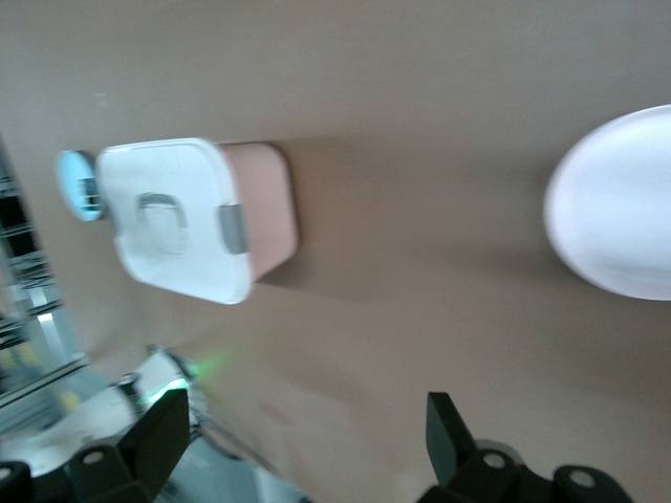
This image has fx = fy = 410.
1. closer one? the spot at pixel column 136, row 231 / the spot at pixel column 518, row 125
the spot at pixel column 518, row 125
2. Estimate the distance between the camera and the spot at pixel column 362, row 305.
25.4 inches
3. Compared to the spot at pixel column 501, row 105, how much farther from the lens is the spot at pixel column 265, row 226?
6.4 inches
4. Could you estimate how far the spot at pixel column 310, row 126 is from the camera?
23.2 inches
5. How far do you reckon the spot at pixel column 136, row 231 is from the spot at pixel column 310, row 126?
13.5 inches
6. Please report the distance between the lens and the spot at pixel column 386, row 330.
24.9 inches
